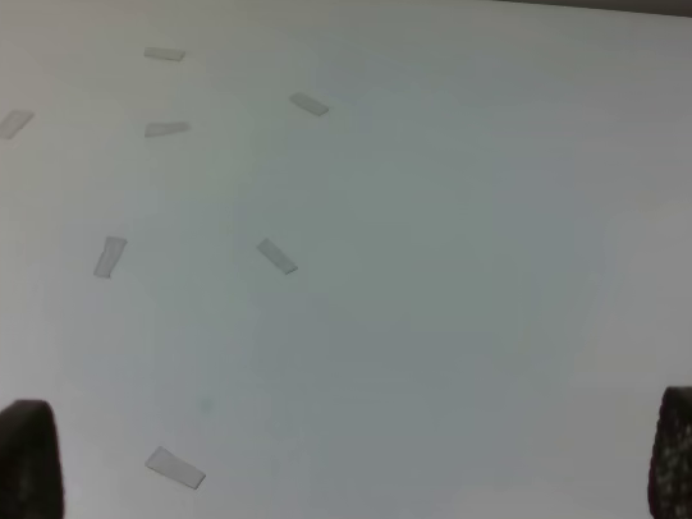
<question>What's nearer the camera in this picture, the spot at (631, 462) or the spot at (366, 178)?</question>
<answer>The spot at (631, 462).</answer>
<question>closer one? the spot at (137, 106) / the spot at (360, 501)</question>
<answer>The spot at (360, 501).</answer>
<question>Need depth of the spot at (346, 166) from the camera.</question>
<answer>53.8 cm.</answer>
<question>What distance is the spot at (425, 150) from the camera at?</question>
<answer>55.0 cm.</answer>
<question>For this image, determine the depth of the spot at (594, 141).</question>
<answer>55.6 cm.</answer>
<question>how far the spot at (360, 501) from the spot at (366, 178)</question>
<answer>23.2 cm.</answer>
